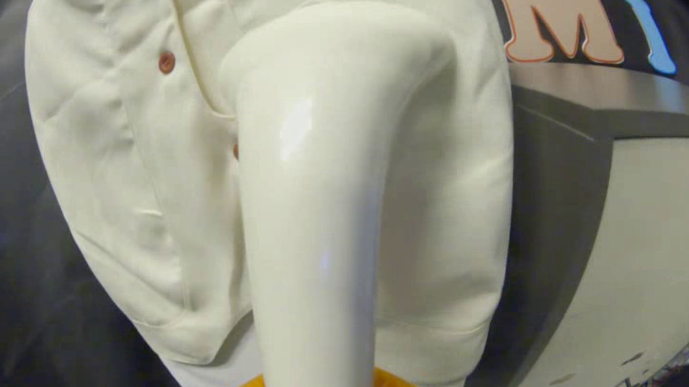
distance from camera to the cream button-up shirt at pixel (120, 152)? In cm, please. 17.6 cm
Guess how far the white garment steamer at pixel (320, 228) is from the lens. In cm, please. 7.2 cm
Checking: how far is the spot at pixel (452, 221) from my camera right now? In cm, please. 14.5 cm
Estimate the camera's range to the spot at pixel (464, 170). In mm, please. 140 mm
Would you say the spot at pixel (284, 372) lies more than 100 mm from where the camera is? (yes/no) no
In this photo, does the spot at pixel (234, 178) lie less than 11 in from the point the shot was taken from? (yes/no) yes
